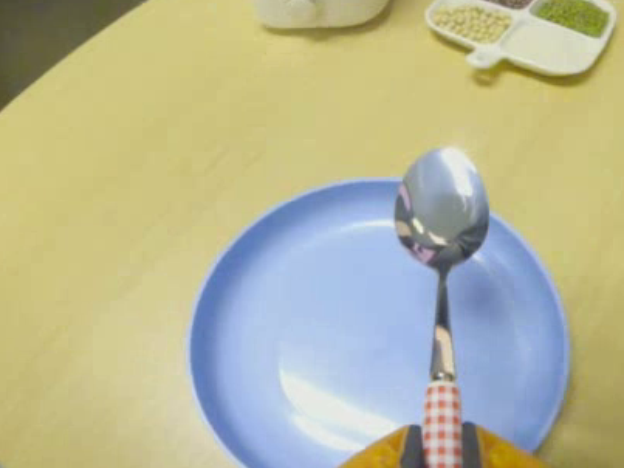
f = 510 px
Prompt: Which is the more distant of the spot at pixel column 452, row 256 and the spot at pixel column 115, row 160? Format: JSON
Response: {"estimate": "spot at pixel column 115, row 160"}

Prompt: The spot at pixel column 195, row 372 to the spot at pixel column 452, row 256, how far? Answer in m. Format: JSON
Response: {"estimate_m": 0.161}

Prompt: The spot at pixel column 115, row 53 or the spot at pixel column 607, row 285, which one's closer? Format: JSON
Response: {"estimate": "spot at pixel column 607, row 285"}

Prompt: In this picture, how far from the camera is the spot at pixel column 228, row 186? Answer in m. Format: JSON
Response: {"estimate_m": 0.368}

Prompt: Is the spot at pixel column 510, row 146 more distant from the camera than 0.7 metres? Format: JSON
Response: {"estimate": false}

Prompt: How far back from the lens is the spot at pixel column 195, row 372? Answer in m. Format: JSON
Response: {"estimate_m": 0.266}

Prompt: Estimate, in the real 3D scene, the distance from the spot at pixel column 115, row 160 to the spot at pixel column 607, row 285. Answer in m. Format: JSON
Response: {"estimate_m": 0.393}

